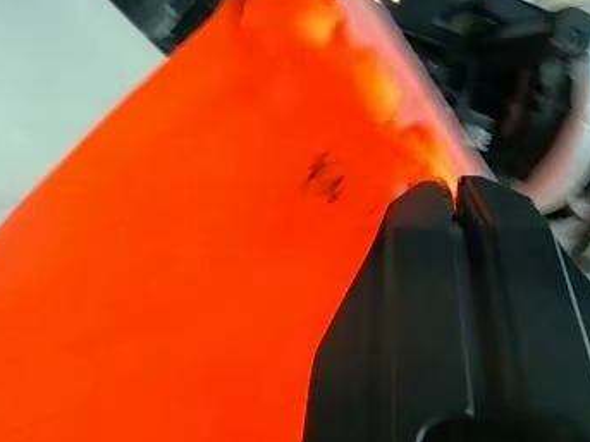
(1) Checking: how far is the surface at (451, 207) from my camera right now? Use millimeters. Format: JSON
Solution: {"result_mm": 84}
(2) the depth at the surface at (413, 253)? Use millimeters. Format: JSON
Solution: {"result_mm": 71}
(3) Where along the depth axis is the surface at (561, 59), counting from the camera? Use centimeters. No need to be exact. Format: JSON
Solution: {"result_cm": 18}
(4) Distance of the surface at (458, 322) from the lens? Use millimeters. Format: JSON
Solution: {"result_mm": 64}
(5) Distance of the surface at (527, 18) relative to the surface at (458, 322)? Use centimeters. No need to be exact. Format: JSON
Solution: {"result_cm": 15}
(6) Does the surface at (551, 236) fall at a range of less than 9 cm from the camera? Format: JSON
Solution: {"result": true}
